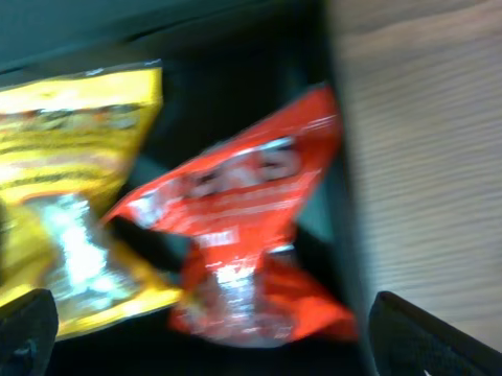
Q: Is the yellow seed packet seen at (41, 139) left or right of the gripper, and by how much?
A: left by 0.080 m
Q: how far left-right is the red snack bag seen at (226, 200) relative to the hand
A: right by 0.008 m
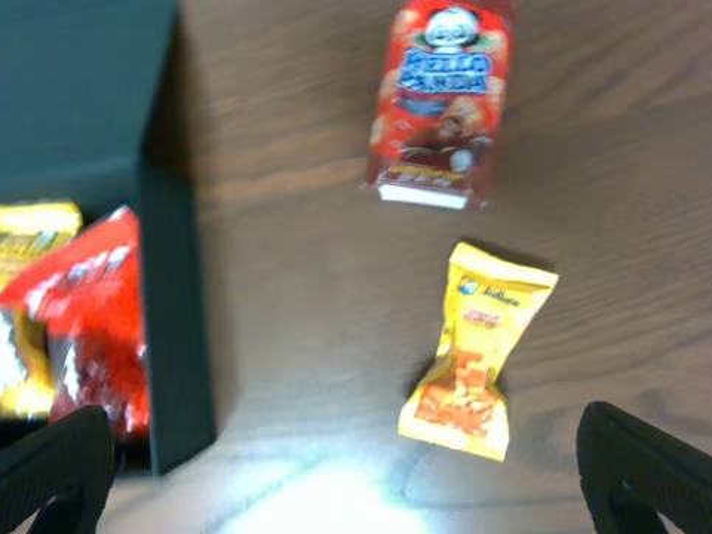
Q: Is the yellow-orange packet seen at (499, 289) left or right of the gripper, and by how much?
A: right by 0.098 m
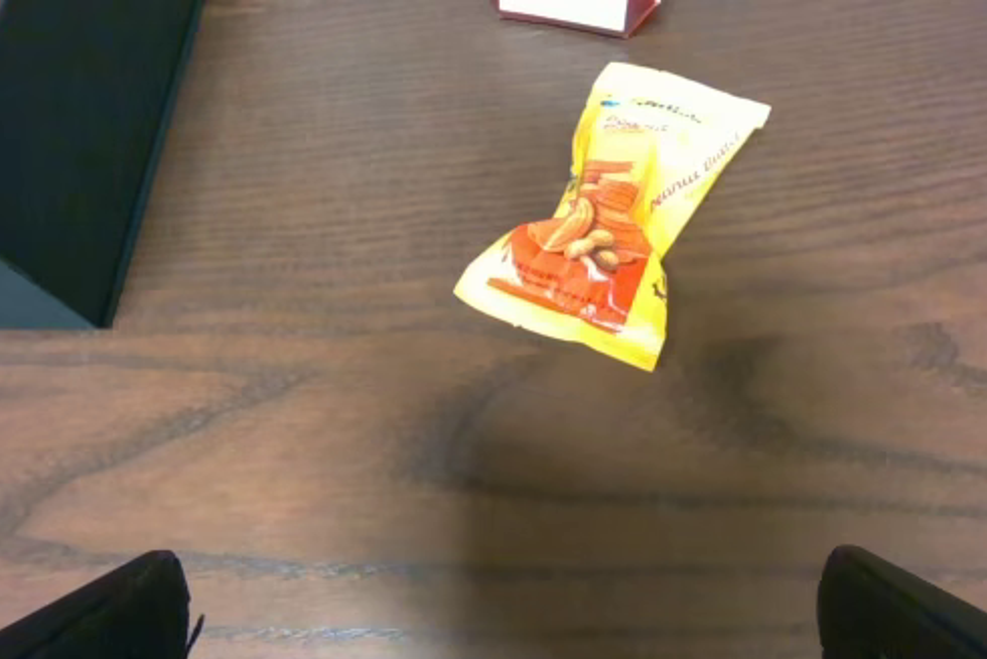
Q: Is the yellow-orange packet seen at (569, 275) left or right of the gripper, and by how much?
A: right by 0.022 m
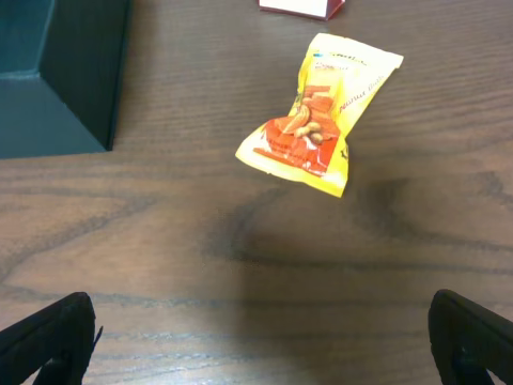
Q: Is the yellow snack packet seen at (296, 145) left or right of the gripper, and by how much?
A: right by 0.022 m
